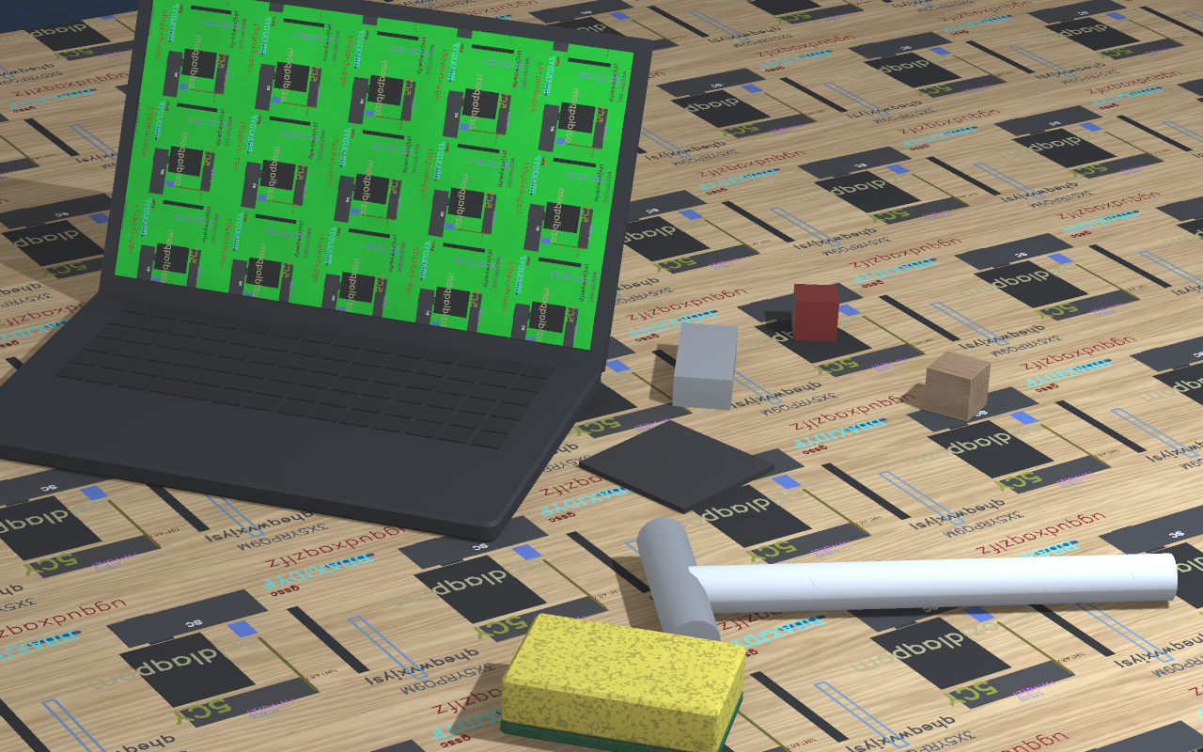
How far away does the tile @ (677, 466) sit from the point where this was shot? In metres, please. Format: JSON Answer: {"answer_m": 1.97}
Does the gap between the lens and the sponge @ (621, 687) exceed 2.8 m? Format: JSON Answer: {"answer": false}
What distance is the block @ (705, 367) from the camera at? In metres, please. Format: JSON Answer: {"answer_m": 2.05}
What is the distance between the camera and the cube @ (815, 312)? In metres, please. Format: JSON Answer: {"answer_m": 2.12}
